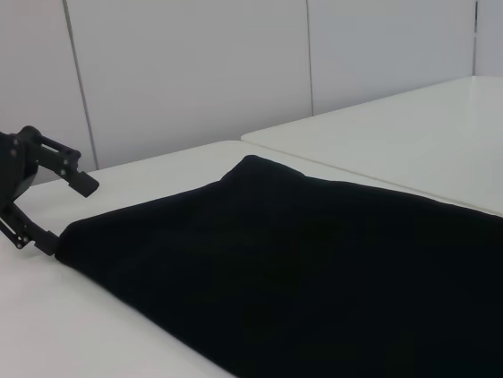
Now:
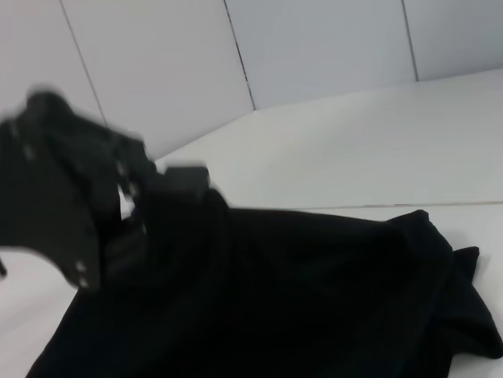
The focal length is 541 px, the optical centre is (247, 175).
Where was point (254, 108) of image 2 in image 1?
[473, 73]
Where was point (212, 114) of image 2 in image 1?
[422, 68]
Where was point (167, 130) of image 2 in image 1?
[369, 76]
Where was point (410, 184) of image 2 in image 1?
out of view
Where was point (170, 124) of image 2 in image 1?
[374, 70]
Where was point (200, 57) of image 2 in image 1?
[430, 1]
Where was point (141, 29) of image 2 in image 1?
out of view
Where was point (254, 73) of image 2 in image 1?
[486, 31]
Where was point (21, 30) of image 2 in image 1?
out of view
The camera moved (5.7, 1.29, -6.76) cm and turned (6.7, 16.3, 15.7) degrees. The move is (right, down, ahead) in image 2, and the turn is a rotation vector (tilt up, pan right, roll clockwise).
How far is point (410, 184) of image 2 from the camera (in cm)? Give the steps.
In image 1: out of view, so can't triangulate
Depth ≈ 54.5 cm
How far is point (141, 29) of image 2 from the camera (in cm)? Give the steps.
In image 1: out of view, so can't triangulate
Depth ≈ 107.3 cm
